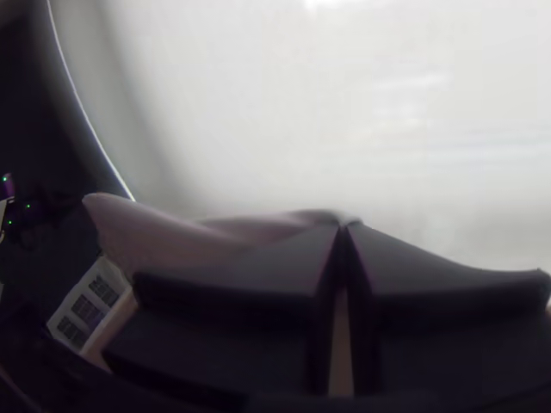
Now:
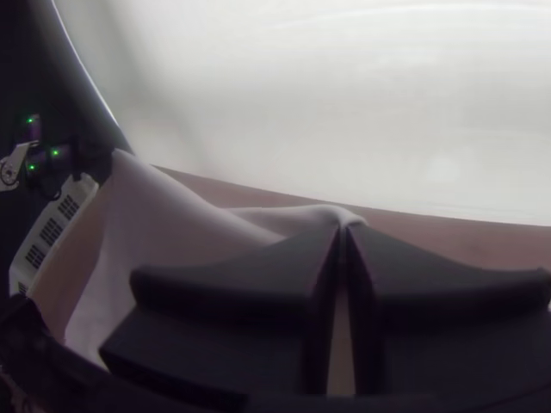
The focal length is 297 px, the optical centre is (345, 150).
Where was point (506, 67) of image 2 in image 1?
[466, 210]
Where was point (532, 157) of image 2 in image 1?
[490, 261]
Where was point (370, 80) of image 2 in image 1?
[370, 221]
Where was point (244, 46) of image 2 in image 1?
[270, 189]
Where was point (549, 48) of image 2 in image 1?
[497, 195]
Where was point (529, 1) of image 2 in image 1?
[482, 167]
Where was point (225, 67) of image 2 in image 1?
[253, 202]
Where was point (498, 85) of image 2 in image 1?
[460, 221]
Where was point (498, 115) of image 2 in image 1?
[462, 239]
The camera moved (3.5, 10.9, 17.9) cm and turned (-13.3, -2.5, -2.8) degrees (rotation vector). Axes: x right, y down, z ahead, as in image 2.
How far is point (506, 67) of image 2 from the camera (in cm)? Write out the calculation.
Match in image 1: (466, 210)
Lens distortion: too large to triangulate
Depth by eye ≈ 32.4 cm
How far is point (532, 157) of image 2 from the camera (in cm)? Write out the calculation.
Match in image 1: (490, 261)
Lens distortion: too large to triangulate
Depth by eye ≈ 38.2 cm
